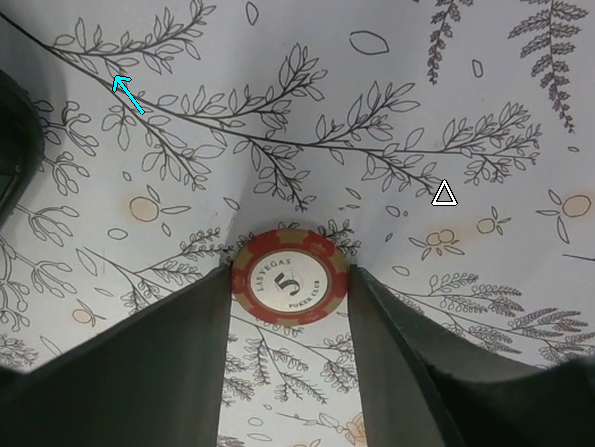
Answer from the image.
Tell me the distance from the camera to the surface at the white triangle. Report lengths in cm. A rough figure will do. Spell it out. fourteen centimetres
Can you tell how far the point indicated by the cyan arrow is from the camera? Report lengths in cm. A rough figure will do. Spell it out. twelve centimetres
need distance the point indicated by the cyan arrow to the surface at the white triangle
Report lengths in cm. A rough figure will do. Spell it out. ten centimetres
